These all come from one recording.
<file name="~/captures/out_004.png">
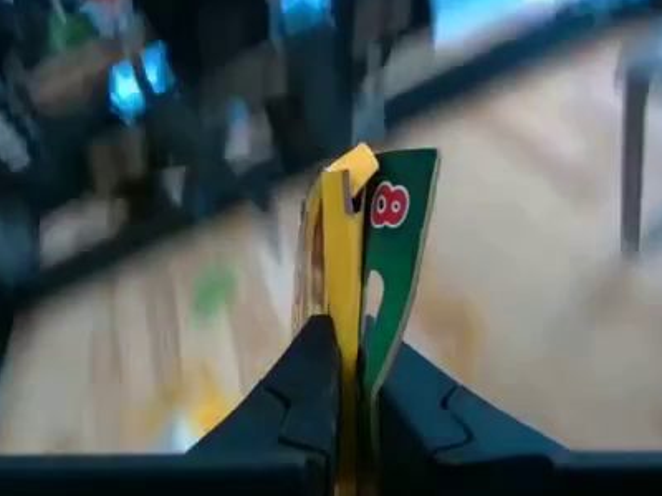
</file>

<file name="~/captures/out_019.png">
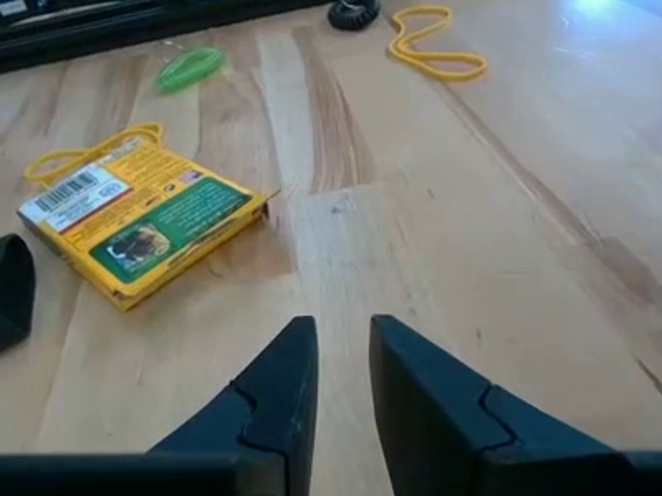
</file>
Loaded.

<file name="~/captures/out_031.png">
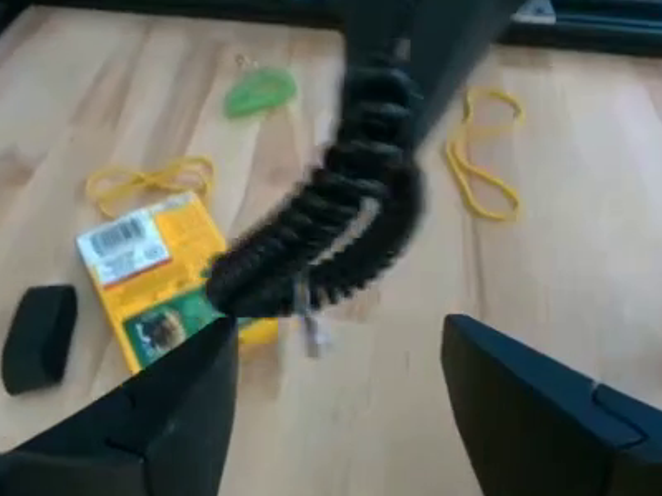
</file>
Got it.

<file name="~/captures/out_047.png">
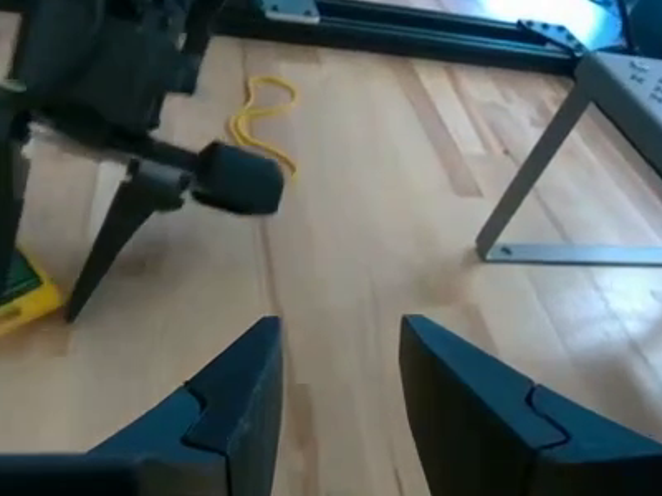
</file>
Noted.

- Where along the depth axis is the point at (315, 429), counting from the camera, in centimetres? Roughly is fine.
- The camera's distance to the point at (315, 429) comes out to 24 centimetres.
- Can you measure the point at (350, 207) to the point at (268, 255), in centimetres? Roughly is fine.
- The point at (350, 207) and the point at (268, 255) sit about 7 centimetres from each other.
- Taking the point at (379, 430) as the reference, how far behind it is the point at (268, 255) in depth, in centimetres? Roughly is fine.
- The point at (268, 255) sits deeper in the scene than the point at (379, 430), by 6 centimetres.
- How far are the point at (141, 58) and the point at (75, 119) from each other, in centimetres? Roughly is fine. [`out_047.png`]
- distance from the point at (141, 58) to the point at (75, 119) is roughly 4 centimetres
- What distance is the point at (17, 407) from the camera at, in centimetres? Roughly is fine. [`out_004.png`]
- From the lens, the point at (17, 407) is about 46 centimetres away.
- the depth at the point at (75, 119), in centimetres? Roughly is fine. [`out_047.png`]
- Looking through the camera, the point at (75, 119) is about 22 centimetres away.
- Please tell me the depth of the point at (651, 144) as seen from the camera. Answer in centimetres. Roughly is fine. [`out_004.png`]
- The distance from the camera to the point at (651, 144) is 43 centimetres.
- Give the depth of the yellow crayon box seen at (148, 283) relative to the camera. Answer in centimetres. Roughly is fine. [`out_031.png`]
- From the lens, the yellow crayon box seen at (148, 283) is about 27 centimetres away.
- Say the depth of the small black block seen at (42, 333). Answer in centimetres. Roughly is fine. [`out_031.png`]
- The z-distance from the camera to the small black block seen at (42, 333) is 24 centimetres.
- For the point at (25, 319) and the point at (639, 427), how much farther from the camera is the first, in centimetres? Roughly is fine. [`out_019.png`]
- Relative to the camera, the point at (25, 319) is deeper than the point at (639, 427) by 5 centimetres.
